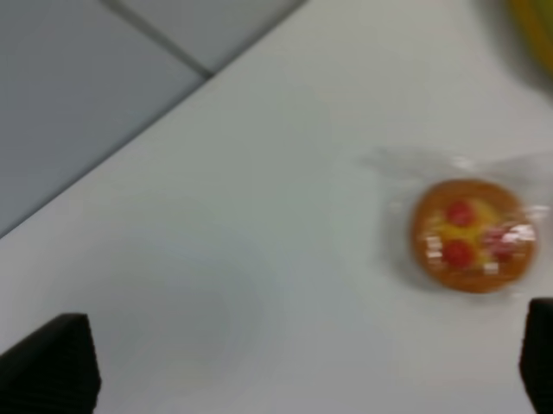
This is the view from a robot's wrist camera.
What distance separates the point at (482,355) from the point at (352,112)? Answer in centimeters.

17.0 cm

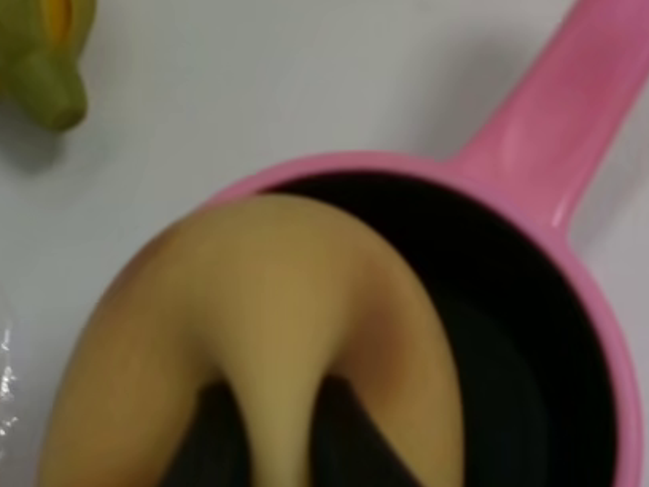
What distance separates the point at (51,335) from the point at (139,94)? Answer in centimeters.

6.2 cm

